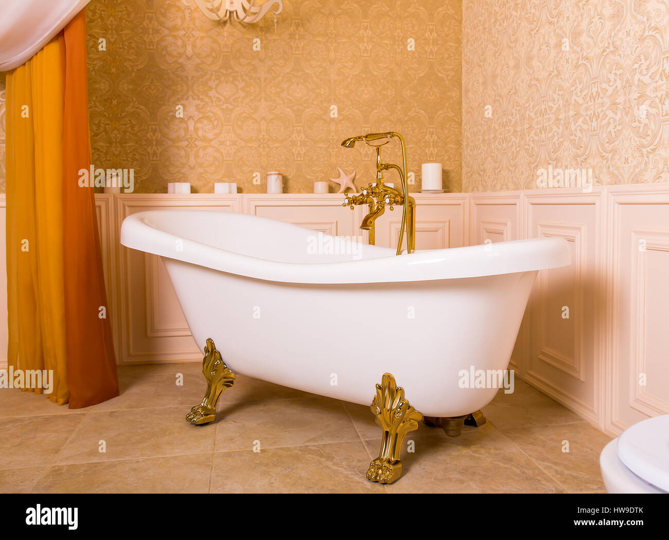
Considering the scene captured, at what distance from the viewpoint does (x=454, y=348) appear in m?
1.42

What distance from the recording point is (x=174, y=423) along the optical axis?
1.93 m

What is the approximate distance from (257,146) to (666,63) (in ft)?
5.84

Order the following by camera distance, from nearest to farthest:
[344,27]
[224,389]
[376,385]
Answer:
[376,385] < [224,389] < [344,27]

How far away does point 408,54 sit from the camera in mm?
2826

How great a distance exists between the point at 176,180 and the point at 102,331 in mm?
889

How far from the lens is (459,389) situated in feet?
4.79

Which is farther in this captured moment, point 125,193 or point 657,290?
point 125,193

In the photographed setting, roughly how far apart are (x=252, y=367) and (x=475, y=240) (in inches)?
56.3

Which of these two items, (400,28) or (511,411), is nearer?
(511,411)

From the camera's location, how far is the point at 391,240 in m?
2.76

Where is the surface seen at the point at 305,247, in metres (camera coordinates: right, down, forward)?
(-0.12, -0.09, 2.27)

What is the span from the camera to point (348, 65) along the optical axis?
2781 millimetres

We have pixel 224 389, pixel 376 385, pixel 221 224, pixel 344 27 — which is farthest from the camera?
pixel 344 27

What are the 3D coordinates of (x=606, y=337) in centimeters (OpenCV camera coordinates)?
(88, 22, 181)

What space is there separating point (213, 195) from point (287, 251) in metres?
0.58

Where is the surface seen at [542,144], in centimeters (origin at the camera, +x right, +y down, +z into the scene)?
(79, -48, 214)

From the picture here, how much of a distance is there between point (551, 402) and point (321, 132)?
163 cm

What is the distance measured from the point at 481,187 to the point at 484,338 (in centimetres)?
144

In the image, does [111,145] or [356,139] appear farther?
[111,145]

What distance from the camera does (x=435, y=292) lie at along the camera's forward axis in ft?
4.53

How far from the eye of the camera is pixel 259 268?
156 centimetres

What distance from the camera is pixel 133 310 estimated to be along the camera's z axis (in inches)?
105
